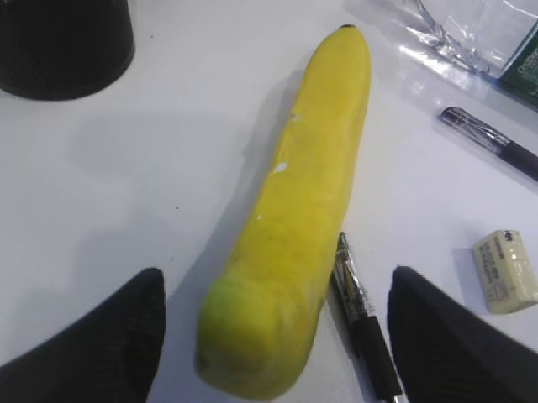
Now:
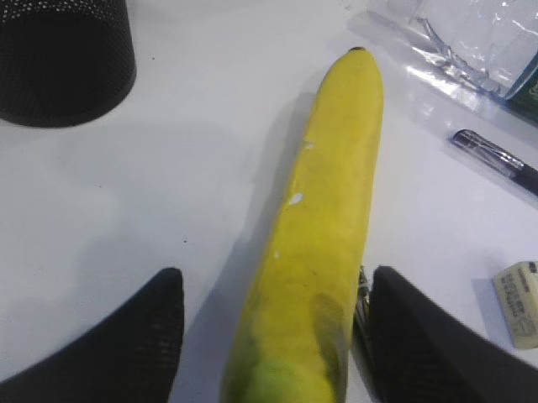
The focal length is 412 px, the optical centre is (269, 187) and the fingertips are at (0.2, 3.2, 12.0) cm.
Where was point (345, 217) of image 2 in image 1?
[326, 183]
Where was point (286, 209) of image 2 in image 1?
[271, 177]
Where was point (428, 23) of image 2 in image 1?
[421, 3]
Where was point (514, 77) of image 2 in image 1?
[507, 57]
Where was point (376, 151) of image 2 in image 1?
[361, 123]
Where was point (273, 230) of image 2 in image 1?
[258, 195]
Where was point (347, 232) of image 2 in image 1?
[328, 197]
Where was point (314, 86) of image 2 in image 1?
[305, 64]
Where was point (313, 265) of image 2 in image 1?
[292, 226]
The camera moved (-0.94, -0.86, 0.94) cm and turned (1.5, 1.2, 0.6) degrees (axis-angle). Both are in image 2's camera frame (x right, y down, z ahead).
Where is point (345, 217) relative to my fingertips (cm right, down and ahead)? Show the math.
Same point in image 1: (326, 183)
Lens distortion: small
With the camera's turn undone = (326, 183) rotated by (-1.5, -1.2, -0.6) degrees = (317, 193)
Shift in x = 317 - 345 = -28 px
Pixels from centre = 317 - 269 = 48 px
Depth = (focal length · move right - pixels from centre · move ahead) / shift = (412 · (-0.94) - 48 · 0.94) / (-28) = (-387.28 - 45.12) / (-28) = -432.4 / (-28) = 15.4 cm
Right of the camera = (x - centre x) · depth / focal length = (345 - 269) · 15.4 / 412 = 2.8 cm
Down from the camera = (y - centre y) · depth / focal length = (217 - 187) · 15.4 / 412 = 1.1 cm
From the fingertips = (right, down, depth) - fingertips = (2.8, 1.1, 15.4) - (0.2, 3.2, 12.0) = (2.6, -2.1, 3.4) cm
Between the fingers? no
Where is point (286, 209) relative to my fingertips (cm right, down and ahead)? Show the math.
Same point in image 1: (271, 177)
Lens distortion: small
With the camera's turn undone = (271, 177) rotated by (-1.5, -1.2, -0.6) degrees = (262, 188)
Shift in x = 262 - 286 = -24 px
Pixels from centre = 262 - 269 = -7 px
Depth = (focal length · move right - pixels from centre · move ahead) / shift = (412 · (-0.94) - (-7) · 0.94) / (-24) = (-387.28 - (-6.58)) / (-24) = -380.7 / (-24) = 15.9 cm
Right of the camera = (x - centre x) · depth / focal length = (286 - 269) · 15.9 / 412 = 0.7 cm
Down from the camera = (y - centre y) · depth / focal length = (209 - 187) · 15.9 / 412 = 0.8 cm
From the fingertips = (right, down, depth) - fingertips = (0.7, 0.8, 15.9) - (0.2, 3.2, 12.0) = (0.5, -2.4, 3.9) cm
Between the fingers? no
